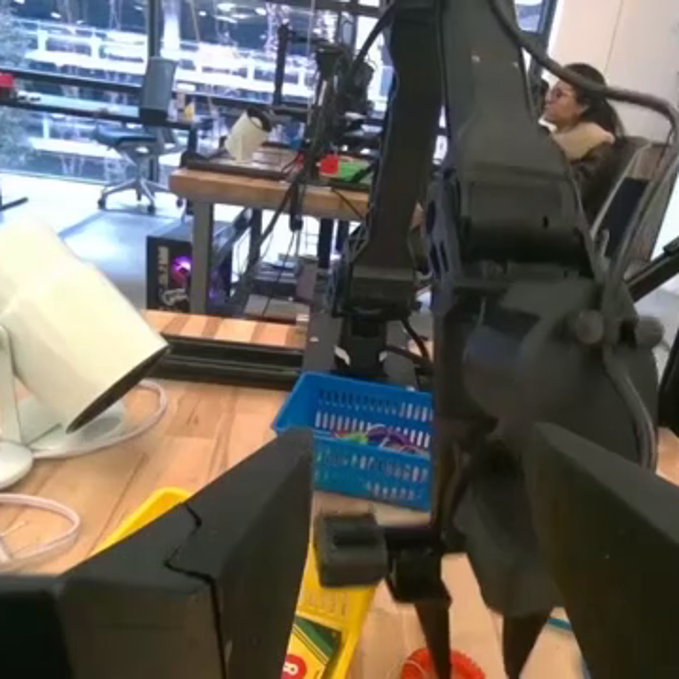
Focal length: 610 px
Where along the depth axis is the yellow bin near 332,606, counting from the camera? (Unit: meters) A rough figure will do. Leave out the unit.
0.37
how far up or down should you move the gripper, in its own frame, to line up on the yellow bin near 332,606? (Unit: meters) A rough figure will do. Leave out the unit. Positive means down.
0.22
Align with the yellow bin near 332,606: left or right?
left
